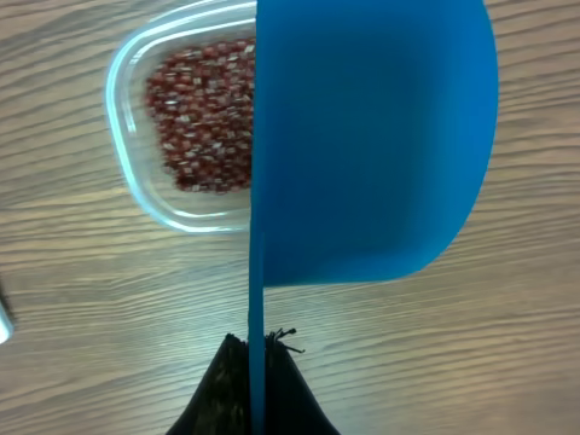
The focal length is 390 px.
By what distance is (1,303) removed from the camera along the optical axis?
306mm

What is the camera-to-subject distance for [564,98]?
0.28 meters

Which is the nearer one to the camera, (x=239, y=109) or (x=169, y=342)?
(x=239, y=109)

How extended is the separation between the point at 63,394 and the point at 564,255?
1.462 feet

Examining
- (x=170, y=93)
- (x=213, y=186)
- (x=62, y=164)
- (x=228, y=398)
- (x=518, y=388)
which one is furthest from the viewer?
(x=518, y=388)

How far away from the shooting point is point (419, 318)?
33.9cm

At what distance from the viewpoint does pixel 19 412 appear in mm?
344

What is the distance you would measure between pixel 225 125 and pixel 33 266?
0.20 metres

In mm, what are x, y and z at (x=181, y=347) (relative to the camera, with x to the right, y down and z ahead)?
(-94, 112, 333)

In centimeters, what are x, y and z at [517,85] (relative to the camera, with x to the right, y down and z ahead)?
(15.6, -9.1, 27.9)

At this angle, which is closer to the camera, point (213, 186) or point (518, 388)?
point (213, 186)

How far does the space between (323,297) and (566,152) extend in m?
0.21

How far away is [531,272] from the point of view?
332 millimetres

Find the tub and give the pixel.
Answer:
[138, 181]

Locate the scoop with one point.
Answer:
(364,144)

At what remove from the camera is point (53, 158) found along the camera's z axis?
10.67 inches

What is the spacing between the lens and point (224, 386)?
67 mm

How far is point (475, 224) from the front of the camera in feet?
1.03

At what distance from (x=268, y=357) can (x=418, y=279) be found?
0.27m
